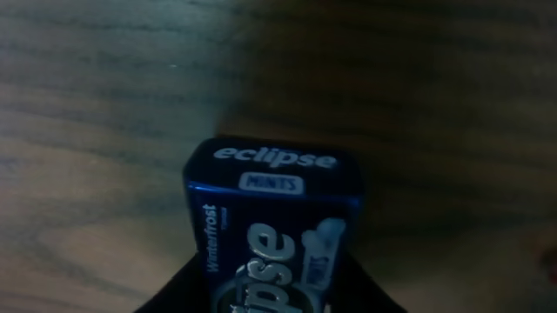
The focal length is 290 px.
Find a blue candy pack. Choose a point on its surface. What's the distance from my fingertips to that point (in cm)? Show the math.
Where the fingertips would meet: at (277, 246), depth ≈ 9.9 cm
Blue candy pack: at (275, 191), depth ≈ 6.1 cm
Forward = object depth − fingertip depth = 6.1 − 9.9 = -3.8 cm
Right of the fingertips ≈ -0.1 cm
Down from the fingertips ≈ -2.4 cm
Distance = √(forward² + right² + down²) = √((-3.8)² + (-0.1)² + (-2.4)²) = 4.5 cm
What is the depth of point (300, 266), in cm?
6.8
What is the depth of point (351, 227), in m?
0.06
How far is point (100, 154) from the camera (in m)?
0.08
